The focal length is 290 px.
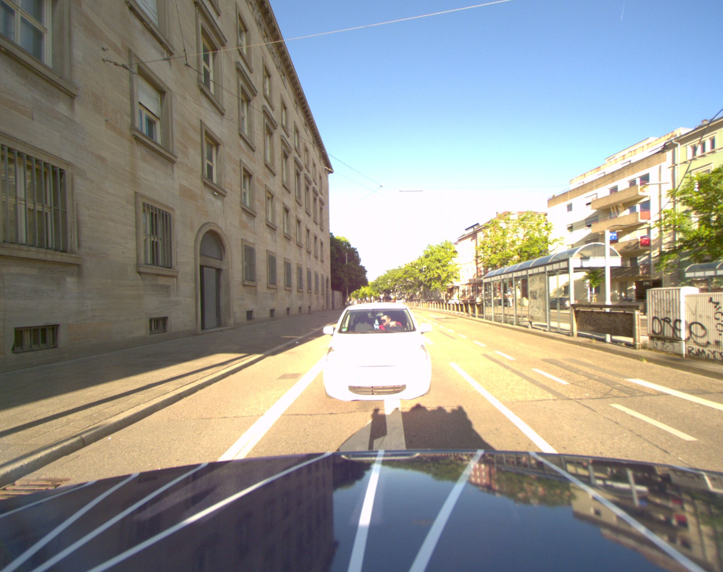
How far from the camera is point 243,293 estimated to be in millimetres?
16021

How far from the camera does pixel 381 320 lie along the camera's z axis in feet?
18.6

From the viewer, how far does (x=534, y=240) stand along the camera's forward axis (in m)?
38.9

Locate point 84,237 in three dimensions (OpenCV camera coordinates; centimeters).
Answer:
(-692, -118, 799)

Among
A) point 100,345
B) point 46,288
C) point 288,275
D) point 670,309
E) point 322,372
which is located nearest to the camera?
point 322,372

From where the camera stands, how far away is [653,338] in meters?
6.19

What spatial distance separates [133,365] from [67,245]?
3177 millimetres

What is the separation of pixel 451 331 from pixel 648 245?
29.5 meters

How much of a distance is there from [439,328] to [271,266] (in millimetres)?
11726

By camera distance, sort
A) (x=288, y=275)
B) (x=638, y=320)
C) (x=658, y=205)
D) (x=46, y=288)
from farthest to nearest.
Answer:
(x=658, y=205), (x=288, y=275), (x=46, y=288), (x=638, y=320)

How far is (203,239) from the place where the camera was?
13.3m

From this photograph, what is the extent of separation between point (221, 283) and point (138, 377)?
853 centimetres

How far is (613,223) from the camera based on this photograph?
30.9m

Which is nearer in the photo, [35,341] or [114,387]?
[114,387]

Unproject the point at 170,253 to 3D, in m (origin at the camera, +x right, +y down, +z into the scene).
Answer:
(-6.62, -1.08, 10.85)

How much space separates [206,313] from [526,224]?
4201 centimetres

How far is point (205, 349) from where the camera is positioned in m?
9.75

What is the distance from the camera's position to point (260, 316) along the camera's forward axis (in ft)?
59.2

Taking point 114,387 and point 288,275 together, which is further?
point 288,275

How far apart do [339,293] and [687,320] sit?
154ft

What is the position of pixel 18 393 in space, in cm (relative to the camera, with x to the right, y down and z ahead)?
(-594, 188, 545)

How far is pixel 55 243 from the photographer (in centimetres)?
733

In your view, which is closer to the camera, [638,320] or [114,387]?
[114,387]
